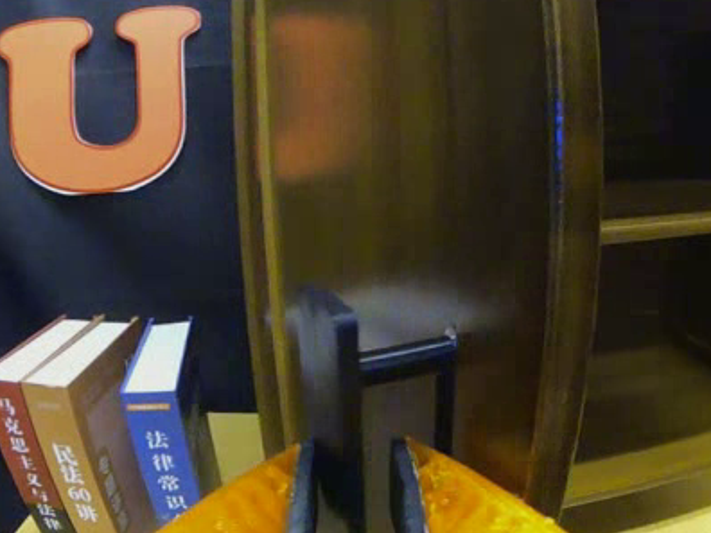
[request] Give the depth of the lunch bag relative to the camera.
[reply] not in view
[request] Point to the handle.
[reply] <334, 381>
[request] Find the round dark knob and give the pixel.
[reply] not in frame
